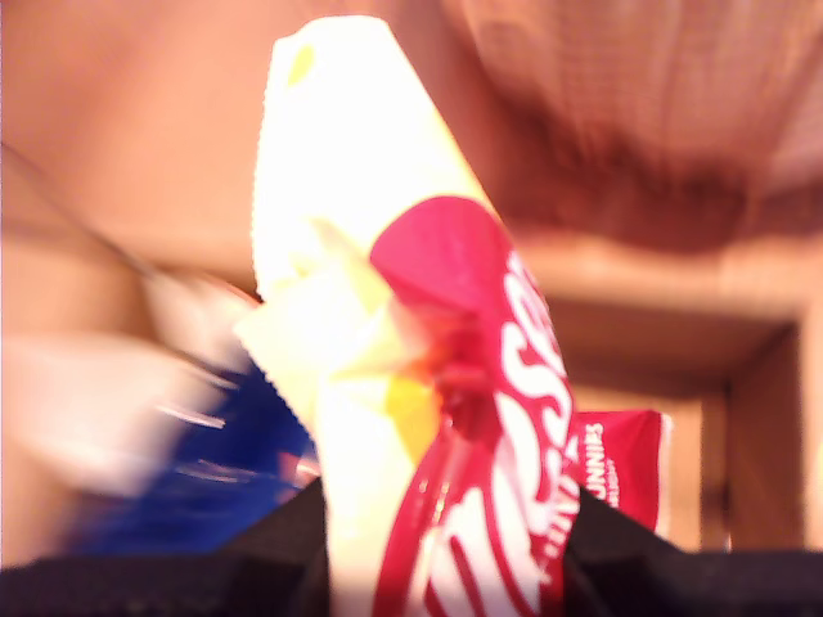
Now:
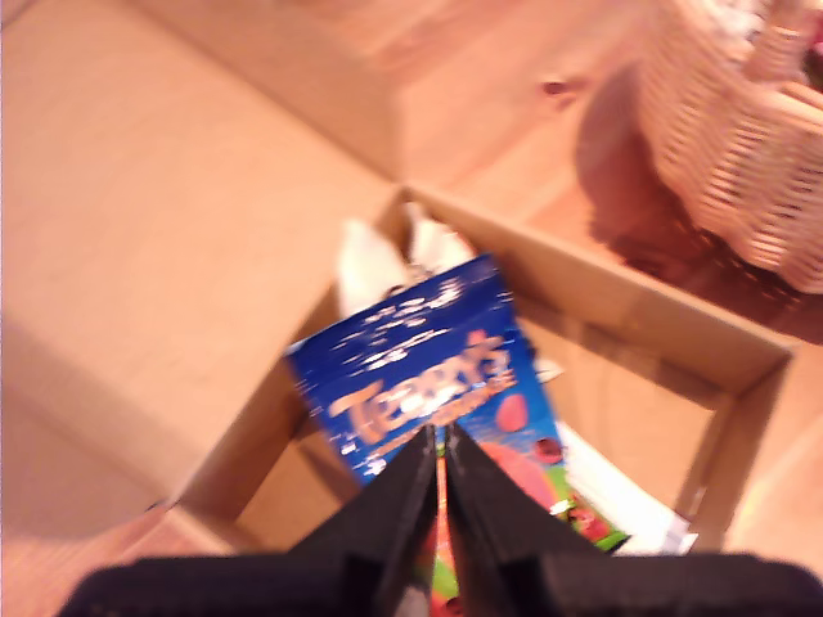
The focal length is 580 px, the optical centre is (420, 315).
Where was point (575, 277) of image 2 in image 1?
hidden
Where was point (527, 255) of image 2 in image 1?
hidden
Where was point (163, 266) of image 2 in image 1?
out of view
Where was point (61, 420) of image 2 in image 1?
out of view
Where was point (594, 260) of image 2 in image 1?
hidden
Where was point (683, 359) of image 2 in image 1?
[636, 349]
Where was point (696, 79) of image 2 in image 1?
out of view
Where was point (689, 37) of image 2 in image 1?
out of view
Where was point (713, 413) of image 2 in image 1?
[706, 410]
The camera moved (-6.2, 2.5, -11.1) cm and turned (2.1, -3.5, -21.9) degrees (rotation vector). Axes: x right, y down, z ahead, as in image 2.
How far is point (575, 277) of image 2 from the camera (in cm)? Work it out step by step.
Match in image 1: hidden, so can't triangulate
Depth by eye ~ 29.5 cm
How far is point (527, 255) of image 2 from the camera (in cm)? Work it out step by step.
Match in image 1: hidden, so can't triangulate
Depth by eye ~ 30.3 cm
